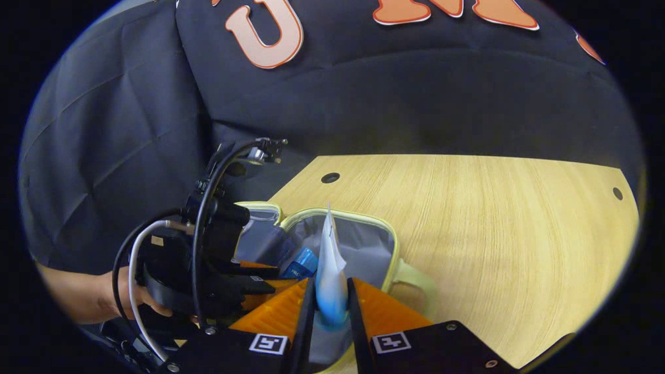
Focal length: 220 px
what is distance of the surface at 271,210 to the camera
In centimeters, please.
About 46 centimeters from the camera.
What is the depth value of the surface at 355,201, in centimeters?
49 centimeters or so.
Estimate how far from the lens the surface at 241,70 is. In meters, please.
The camera is 0.54 meters from the surface at 241,70.
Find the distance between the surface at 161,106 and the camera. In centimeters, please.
About 54 centimeters from the camera.
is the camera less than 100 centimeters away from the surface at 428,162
Yes.
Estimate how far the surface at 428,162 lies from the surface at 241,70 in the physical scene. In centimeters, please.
The distance is about 65 centimeters.
